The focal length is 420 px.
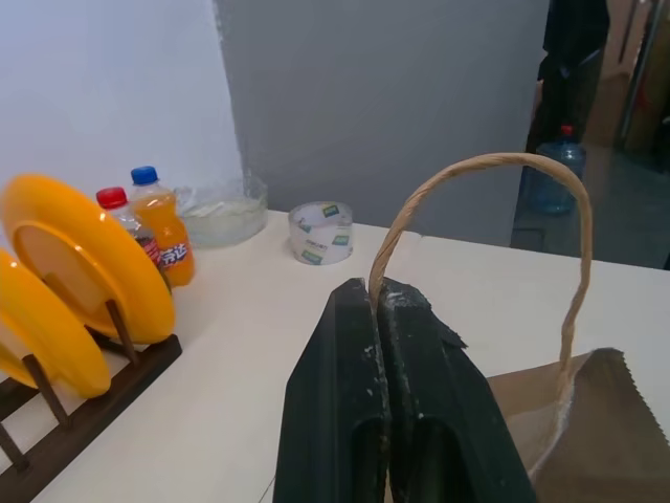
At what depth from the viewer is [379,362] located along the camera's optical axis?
65 mm

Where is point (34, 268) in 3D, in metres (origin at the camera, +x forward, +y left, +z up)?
(0.375, 0.276, -0.014)

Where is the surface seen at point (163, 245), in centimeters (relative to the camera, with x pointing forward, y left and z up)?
(49.3, 20.5, 1.0)

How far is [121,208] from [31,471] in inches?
9.54

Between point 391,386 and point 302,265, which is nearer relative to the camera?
point 391,386

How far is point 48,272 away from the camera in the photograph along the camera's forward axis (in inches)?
14.40

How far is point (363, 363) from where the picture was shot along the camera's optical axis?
6.4cm

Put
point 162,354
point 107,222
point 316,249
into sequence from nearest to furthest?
point 107,222, point 162,354, point 316,249

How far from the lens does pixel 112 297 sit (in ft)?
1.126

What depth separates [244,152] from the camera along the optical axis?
31.37 inches

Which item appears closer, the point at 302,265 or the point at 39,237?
the point at 39,237

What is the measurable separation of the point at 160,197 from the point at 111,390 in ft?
0.733

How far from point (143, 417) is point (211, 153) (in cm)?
50.5

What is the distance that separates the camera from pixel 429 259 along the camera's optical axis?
562mm

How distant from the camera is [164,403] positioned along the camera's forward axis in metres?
0.371

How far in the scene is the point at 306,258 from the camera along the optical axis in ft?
1.854

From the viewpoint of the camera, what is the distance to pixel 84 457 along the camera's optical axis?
0.328 m

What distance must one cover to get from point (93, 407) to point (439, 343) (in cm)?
37.6

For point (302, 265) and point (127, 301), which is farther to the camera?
point (302, 265)

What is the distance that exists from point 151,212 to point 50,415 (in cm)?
22.6

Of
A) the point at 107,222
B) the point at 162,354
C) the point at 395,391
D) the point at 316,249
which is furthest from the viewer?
the point at 316,249

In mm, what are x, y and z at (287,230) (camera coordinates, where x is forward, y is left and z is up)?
(665, 77, 38)
